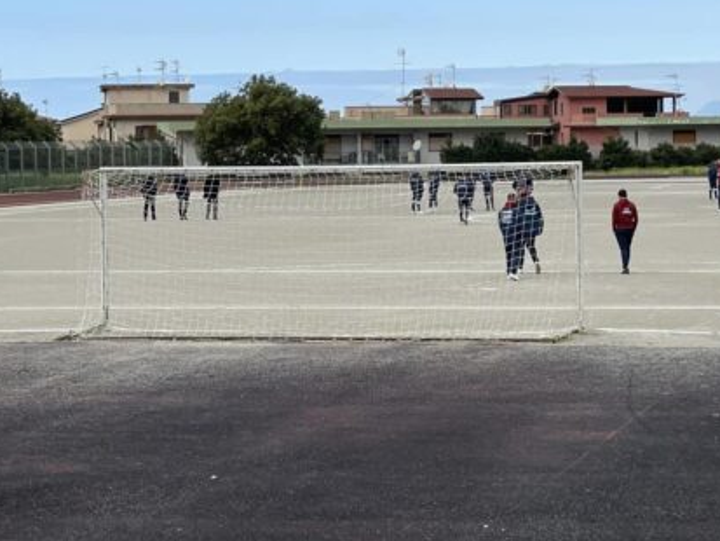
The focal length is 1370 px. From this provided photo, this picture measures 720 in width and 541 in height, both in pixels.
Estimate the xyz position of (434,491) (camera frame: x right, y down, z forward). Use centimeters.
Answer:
(48, 140, 880)

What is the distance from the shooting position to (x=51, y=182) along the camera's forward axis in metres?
63.9

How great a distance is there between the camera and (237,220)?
28831 millimetres

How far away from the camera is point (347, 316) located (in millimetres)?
18080

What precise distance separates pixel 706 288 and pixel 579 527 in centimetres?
1324

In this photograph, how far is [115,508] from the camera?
8.68m

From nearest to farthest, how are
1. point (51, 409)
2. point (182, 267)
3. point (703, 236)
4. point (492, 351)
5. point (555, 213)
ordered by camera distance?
point (51, 409) < point (492, 351) < point (182, 267) < point (703, 236) < point (555, 213)

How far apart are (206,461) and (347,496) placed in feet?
4.91

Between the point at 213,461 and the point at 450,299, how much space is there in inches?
404

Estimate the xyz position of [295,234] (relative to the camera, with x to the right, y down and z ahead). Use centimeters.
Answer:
(-145, -81, 3109)

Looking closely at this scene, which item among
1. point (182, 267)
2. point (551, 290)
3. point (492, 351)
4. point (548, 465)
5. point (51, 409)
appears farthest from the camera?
point (182, 267)

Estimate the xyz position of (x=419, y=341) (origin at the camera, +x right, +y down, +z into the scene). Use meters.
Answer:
(0.67, 0.79, 15.51)

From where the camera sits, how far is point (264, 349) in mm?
15221

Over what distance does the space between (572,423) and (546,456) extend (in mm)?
1128

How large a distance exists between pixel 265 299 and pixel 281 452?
10.3m

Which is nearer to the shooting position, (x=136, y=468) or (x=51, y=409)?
(x=136, y=468)

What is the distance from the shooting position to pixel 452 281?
72.8 ft

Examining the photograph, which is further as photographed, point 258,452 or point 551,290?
point 551,290

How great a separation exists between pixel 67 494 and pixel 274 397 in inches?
134

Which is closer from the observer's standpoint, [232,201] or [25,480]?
[25,480]

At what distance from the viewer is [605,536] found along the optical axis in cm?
771

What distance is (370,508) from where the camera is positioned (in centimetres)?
845

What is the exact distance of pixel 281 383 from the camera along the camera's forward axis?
512 inches
